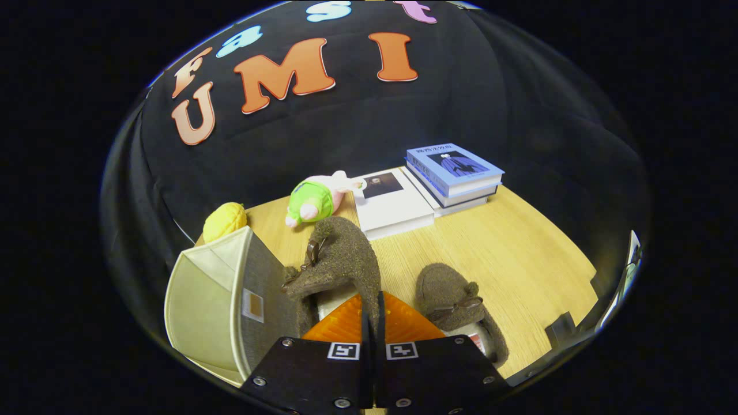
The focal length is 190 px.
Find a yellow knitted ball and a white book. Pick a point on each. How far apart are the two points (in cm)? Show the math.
Yellow knitted ball: pixel (226, 219), depth ≈ 42.9 cm
White book: pixel (393, 208), depth ≈ 43.2 cm
Difference across the image ≈ 47.5 cm
Depth difference = 43.2 − 42.9 = 0.3 cm
Distance = √(difference across the image² + depth difference²) = √(47.5² + 0.3²) = 47.5 cm
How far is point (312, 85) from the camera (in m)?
0.489
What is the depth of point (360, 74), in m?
0.498
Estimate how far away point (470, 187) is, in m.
0.371
